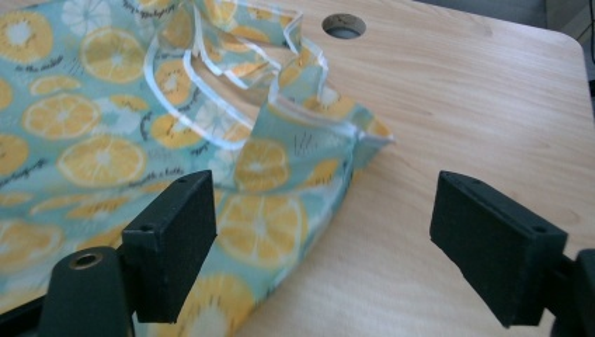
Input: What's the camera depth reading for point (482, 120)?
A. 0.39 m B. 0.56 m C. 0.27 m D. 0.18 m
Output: C.
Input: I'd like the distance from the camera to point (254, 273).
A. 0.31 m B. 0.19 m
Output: B.
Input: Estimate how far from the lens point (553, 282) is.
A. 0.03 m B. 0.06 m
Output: B.
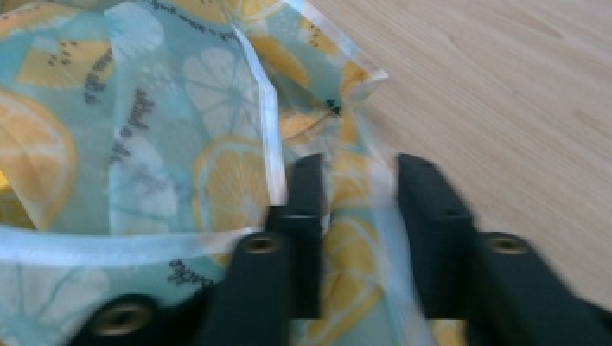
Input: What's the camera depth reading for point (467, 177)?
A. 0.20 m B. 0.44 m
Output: A.
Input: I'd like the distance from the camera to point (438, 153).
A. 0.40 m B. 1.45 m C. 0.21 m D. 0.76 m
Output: C.
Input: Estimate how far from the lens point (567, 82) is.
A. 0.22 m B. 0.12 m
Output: A.
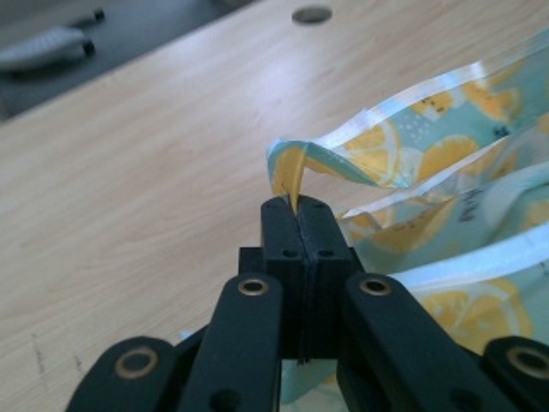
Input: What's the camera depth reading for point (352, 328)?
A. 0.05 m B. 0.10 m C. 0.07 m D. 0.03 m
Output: C.
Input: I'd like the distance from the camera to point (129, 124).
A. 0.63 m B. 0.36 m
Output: B.
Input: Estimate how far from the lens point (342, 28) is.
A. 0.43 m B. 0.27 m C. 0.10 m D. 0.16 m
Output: A.
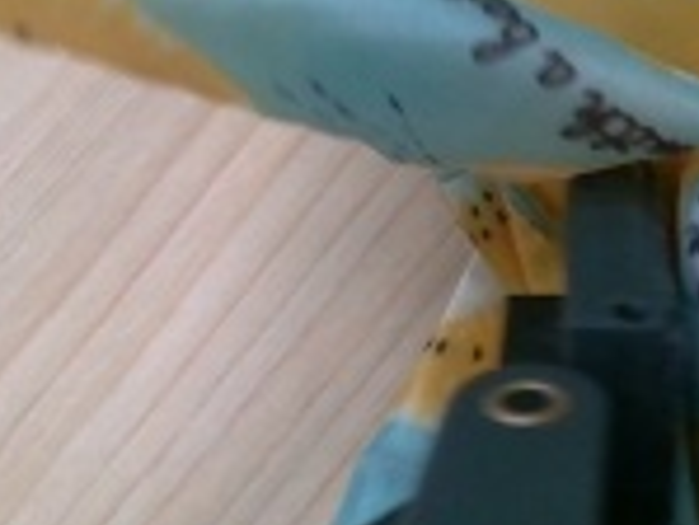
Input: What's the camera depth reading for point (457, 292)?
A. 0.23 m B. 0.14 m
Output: B.
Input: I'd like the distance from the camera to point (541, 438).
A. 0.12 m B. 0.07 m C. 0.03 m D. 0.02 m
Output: B.
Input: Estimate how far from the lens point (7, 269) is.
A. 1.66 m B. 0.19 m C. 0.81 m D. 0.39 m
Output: B.
